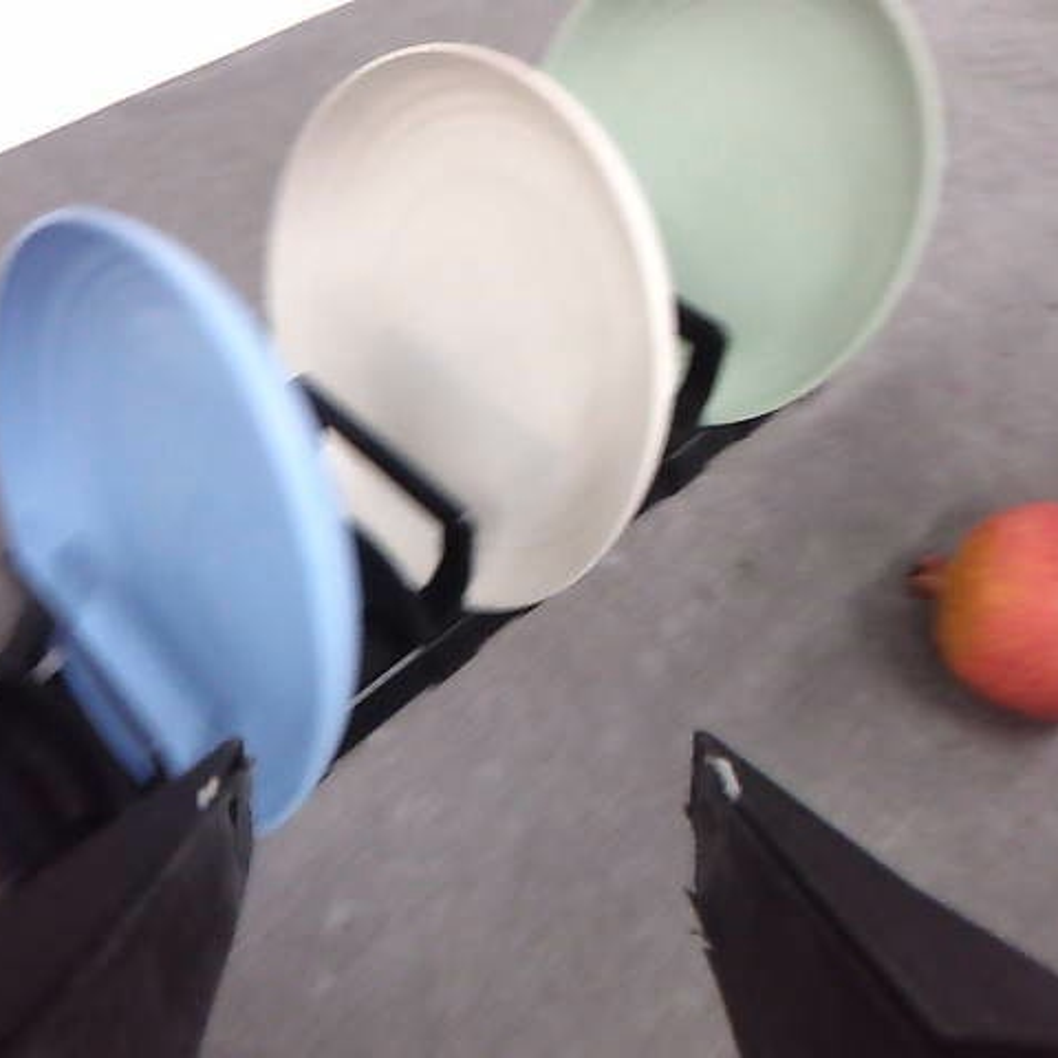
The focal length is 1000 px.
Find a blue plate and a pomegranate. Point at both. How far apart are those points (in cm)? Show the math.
Blue plate: at (166, 497), depth ≈ 36.1 cm
Pomegranate: at (1043, 589), depth ≈ 35.7 cm
Offset across the image ≈ 31.4 cm
Depth offset = 36.1 - 35.7 = 0.4 cm
Straight-line distance = √(offset across the image² + depth offset²) = √(31.4² + 0.4²) = 31.4 cm
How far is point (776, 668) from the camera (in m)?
0.408
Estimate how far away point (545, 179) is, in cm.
34.5
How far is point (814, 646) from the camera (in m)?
0.415
